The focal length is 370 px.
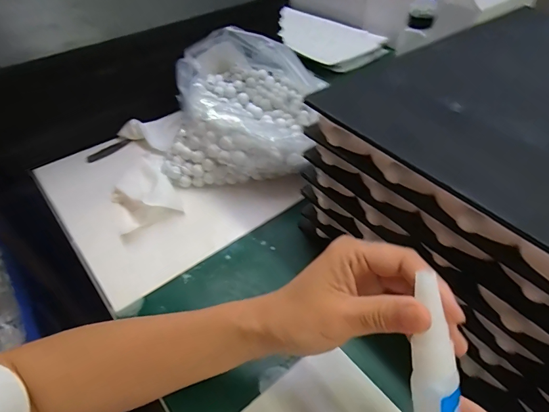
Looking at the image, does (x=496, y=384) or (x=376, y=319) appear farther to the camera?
(x=496, y=384)

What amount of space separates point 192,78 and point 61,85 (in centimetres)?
16.8

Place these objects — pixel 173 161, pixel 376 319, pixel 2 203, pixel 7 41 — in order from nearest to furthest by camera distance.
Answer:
1. pixel 376 319
2. pixel 173 161
3. pixel 7 41
4. pixel 2 203

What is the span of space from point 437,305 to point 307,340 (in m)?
0.078

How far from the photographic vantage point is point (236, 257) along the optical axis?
0.409m

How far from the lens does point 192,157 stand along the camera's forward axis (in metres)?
0.470

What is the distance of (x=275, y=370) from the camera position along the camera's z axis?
31.8 cm

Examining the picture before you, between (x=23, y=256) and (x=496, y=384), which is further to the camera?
(x=23, y=256)

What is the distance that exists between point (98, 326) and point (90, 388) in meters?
0.045

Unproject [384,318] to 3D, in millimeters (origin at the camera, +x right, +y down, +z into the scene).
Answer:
(60, 61, 204)

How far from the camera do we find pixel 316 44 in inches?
28.15

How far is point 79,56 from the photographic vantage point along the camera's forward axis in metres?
0.464

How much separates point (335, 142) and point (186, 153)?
0.756ft

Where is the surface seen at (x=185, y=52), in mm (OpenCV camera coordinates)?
(-130, -224, 546)

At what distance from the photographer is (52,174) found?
20.81 inches

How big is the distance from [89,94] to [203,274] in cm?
32.7

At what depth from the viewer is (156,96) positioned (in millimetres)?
583

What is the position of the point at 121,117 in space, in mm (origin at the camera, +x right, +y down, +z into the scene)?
(-243, -142, 597)

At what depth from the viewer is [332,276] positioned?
23.4 cm

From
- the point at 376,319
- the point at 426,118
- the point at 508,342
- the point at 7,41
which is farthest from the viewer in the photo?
the point at 7,41

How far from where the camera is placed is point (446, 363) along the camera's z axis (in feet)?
0.647

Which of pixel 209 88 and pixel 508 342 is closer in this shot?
pixel 508 342

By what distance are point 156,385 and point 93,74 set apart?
1.322 feet
